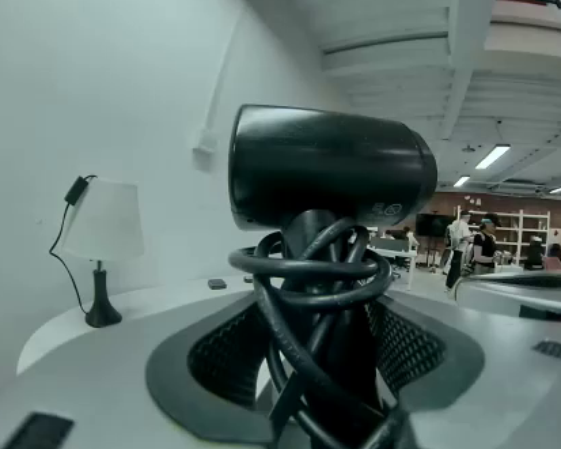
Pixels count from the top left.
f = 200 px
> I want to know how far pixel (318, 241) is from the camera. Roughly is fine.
10 centimetres.
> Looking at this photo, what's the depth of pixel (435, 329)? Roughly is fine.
6 centimetres.
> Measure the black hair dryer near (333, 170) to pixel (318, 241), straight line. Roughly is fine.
4 centimetres.
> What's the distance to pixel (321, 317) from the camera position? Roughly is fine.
9 centimetres.
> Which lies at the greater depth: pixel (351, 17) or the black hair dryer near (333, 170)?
Pixel (351, 17).
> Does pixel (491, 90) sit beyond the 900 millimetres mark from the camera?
Yes.
